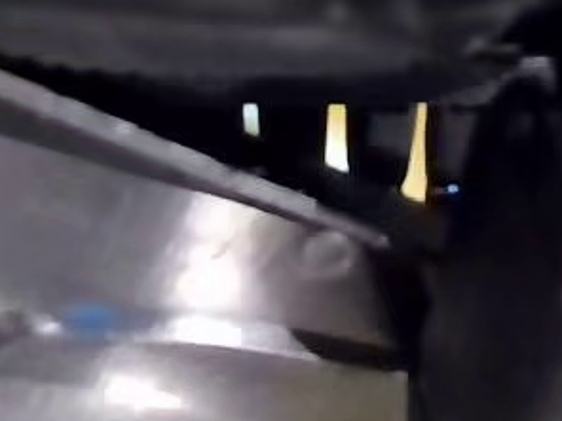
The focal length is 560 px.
1. how far is it the point at (409,57) to the point at (507,10)
[mm] A rough figure will do.
10 millimeters
2. Estimate the distance between the camera and the point at (492,99).
A) 100 millimeters B) 65 millimeters C) 154 millimeters D) 43 millimeters
B
3. Depth to the point at (462,258), please.
A) 155 millimeters B) 48 millimeters C) 71 millimeters D) 105 millimeters
C
4. Checking: how far is the point at (538,372) from my camera right now?
A) 56 millimeters B) 246 millimeters C) 117 millimeters
A
